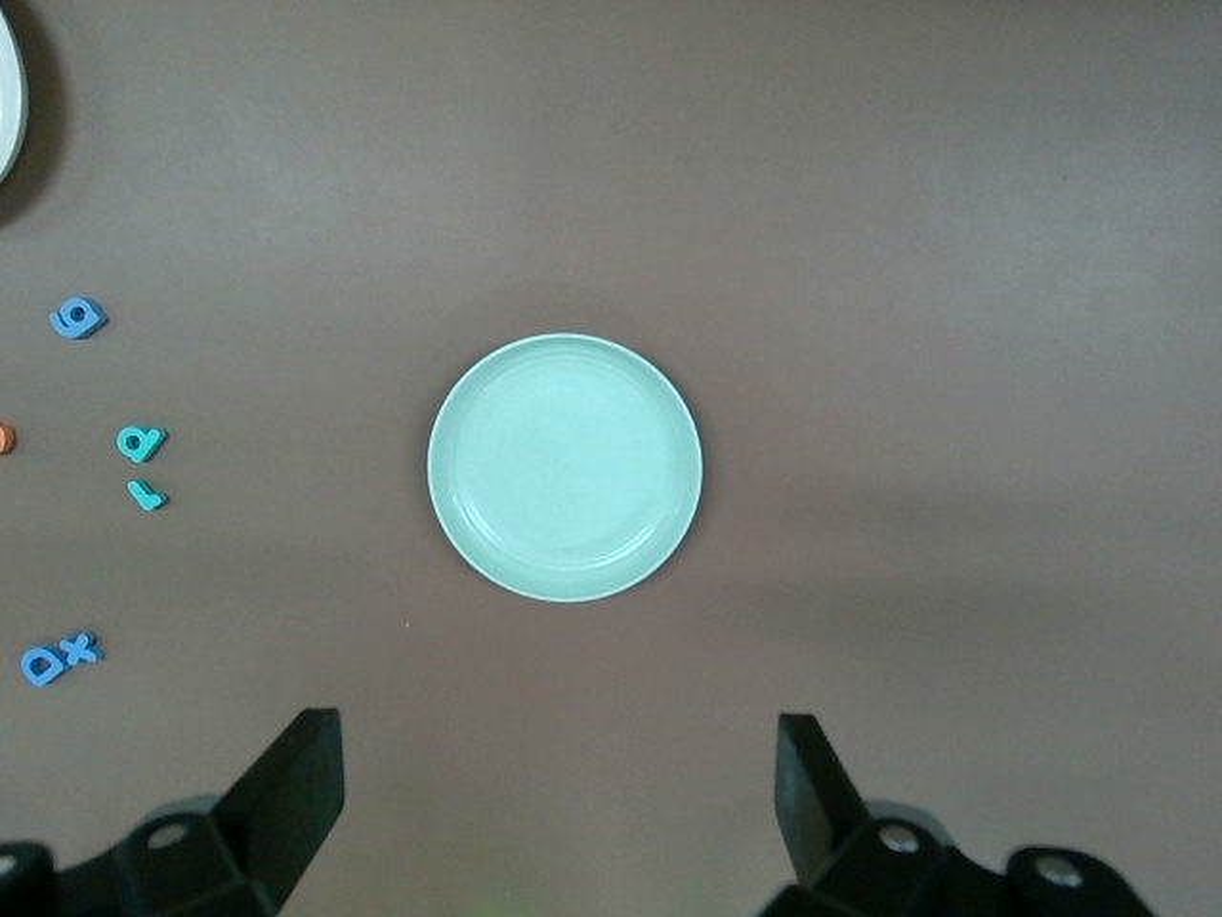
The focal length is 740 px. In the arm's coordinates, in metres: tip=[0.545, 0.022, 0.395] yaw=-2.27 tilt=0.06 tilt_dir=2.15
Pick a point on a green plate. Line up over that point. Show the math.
Green plate: pixel (566, 472)
Going straight down, the gripper lands at: (605, 448)
Offset right in the picture ≈ -0.030 m
Offset up in the picture ≈ -0.019 m
Picture right, in the arm's axes = (cos(yaw), sin(yaw)) = (cos(-2.27), sin(-2.27)) = (-0.644, -0.765)
Picture up, in the arm's axes = (-sin(yaw), cos(yaw)) = (0.765, -0.644)
Move = offset right × picture right + offset up × picture up = -0.030 × (-0.644, -0.765) + (-0.019) × (0.765, -0.644) = (0.005, 0.035) m
Goal = tip + move = (0.545, 0.022) + (0.005, 0.035) = (0.550, 0.057) m
Distance to move = √(0.005² + 0.035²) = 0.035 m
Lined up before moving (within 0.02 m)? 0.035 ≥ 0.02, so no
